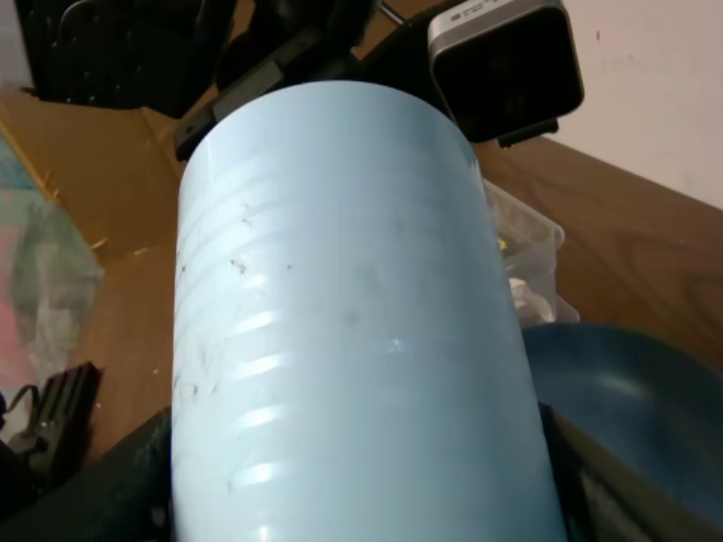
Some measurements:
- What's the camera depth reading for the point at (131, 505)? A rough figure will do. Reply in plain English.
- About 7 centimetres.
- The point at (594, 255) is how far from the camera? A rough figure will do. Reply in plain English.
- Its depth is about 52 centimetres.
- What distance separates the point at (59, 173) from the point at (216, 73)? A rough figure will do. Reply in plain English.
- Estimated: 79 centimetres.
- What is the distance between the camera and the point at (59, 173)? A rough figure will do. Reply in plain English.
- It's roughly 85 centimetres from the lens.
- Say how far the point at (12, 447) is from the point at (381, 292). A rough figure will do. Reply in plain English.
- roughly 61 centimetres
- Does the point at (12, 447) sit beyond the 40 centimetres mark from the camera? (yes/no)
- Yes.
- The point at (624, 301) vs the point at (381, 292), which is nearer the lens? Reply in plain English.
- That's the point at (381, 292).
